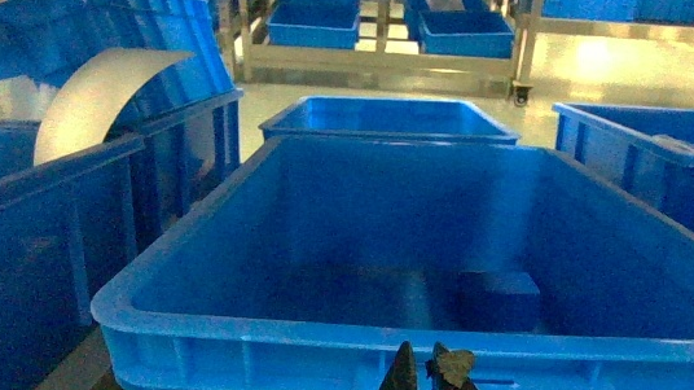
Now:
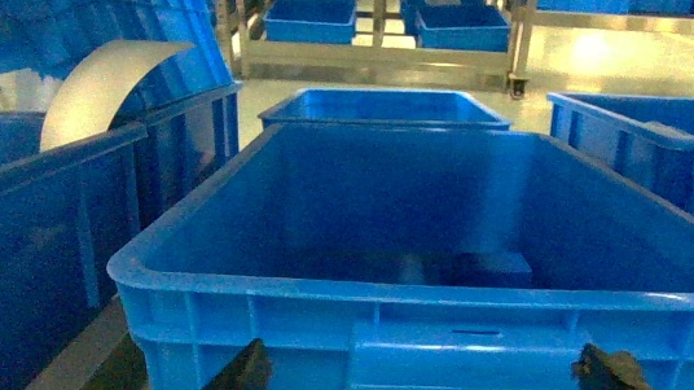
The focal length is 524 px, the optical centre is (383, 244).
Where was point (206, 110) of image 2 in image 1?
[206, 118]
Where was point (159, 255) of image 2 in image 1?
[150, 287]
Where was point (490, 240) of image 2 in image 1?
[495, 256]
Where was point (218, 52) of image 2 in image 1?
[219, 59]
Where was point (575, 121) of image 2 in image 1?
[582, 132]
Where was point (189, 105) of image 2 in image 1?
[189, 114]
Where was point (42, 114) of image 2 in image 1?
[36, 124]
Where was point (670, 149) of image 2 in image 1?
[681, 166]
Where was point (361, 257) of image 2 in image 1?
[363, 272]
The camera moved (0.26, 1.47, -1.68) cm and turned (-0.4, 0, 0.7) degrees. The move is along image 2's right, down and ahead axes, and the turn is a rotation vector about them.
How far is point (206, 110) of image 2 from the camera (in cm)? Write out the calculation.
In image 1: (206, 118)
Lens distortion: small
Without the rotation = (206, 118) rotated by (0.4, 0, -0.7) degrees = (204, 116)
Parallax in y = 116 - 110 = 6 px, too small to triangulate
Depth ~ 84.6 cm
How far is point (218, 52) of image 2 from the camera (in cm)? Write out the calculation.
In image 1: (219, 59)
Lens distortion: small
Without the rotation = (219, 59) rotated by (0.4, 0, -0.7) degrees = (216, 57)
Parallax in y = 57 - 52 = 5 px, too small to triangulate
Depth ~ 93.2 cm
